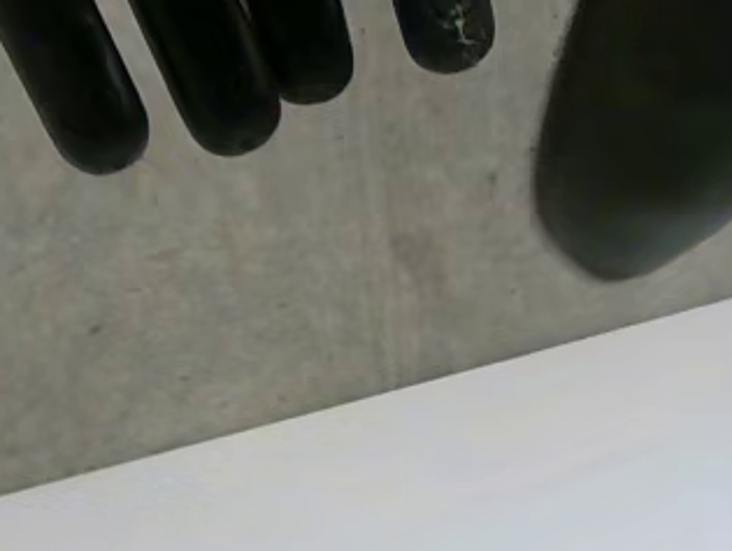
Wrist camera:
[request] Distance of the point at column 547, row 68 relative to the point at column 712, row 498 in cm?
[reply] 33.3
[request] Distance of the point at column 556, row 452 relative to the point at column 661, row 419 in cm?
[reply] 8.3
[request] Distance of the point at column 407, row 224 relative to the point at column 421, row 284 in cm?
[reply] 5.0
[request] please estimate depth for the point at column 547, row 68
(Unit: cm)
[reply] 69.6
